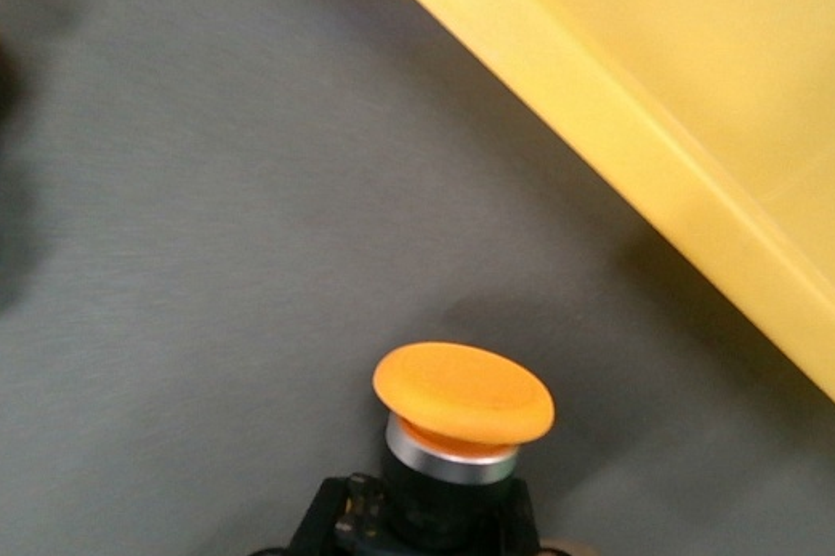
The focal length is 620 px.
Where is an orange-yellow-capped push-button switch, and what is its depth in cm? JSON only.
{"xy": [459, 396], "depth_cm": 12.9}
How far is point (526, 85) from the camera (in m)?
0.117
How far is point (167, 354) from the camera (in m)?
0.160
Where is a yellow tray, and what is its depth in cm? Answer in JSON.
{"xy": [752, 72], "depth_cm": 14.7}
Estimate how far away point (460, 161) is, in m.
0.151
